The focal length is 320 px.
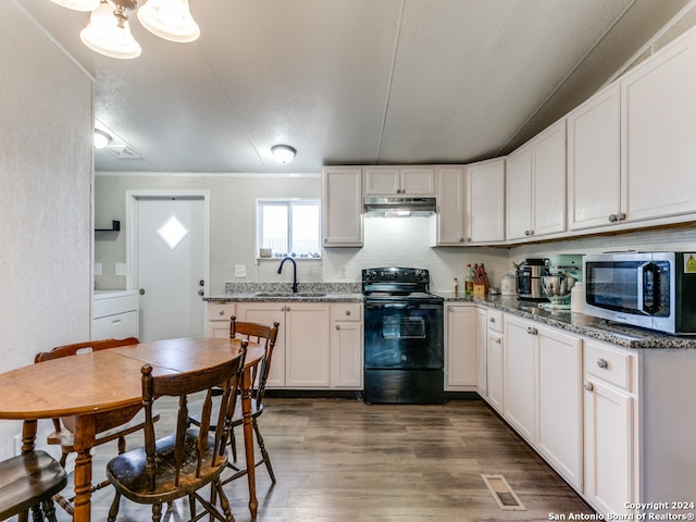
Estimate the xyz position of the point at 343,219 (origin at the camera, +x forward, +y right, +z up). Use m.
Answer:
(3.26, -0.05, 0.43)

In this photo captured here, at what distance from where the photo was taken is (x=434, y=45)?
163cm

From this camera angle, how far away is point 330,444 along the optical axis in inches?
86.0

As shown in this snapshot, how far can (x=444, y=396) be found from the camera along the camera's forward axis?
2877mm

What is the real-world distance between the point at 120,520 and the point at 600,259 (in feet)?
9.03

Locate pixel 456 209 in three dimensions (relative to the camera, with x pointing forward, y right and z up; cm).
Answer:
(323, 111, 53)

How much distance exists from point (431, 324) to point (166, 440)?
7.04ft

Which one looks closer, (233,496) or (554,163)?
(233,496)

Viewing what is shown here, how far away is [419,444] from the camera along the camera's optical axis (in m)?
2.18

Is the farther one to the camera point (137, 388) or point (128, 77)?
point (128, 77)

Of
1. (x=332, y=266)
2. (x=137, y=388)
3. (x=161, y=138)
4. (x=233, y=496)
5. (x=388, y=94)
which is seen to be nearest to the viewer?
(x=137, y=388)

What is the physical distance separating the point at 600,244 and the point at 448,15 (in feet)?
5.84

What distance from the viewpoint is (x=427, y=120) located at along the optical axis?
2.39m

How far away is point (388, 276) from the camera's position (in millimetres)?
3469

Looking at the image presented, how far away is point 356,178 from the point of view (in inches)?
128

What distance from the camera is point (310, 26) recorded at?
153 cm

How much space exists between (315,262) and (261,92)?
1912 mm

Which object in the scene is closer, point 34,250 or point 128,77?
point 34,250

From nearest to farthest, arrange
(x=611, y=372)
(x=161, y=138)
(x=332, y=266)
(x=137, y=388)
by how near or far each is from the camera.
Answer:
(x=137, y=388) < (x=611, y=372) < (x=161, y=138) < (x=332, y=266)

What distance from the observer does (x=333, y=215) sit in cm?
326

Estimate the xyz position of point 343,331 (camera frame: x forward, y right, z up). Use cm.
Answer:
(293, -5, -65)

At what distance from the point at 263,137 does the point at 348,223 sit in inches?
44.8

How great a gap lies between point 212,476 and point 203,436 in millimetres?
171
